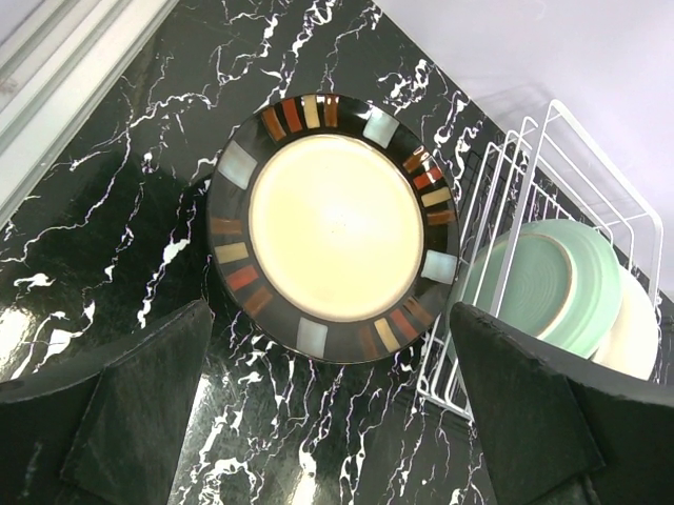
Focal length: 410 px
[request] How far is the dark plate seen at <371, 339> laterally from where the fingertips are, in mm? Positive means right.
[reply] 27
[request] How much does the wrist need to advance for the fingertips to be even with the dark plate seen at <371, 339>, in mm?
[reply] 81
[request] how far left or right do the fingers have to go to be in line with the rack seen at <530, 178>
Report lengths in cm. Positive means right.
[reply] 21.7
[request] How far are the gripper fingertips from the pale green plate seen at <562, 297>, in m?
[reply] 0.303
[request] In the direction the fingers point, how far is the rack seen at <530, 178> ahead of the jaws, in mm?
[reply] 286
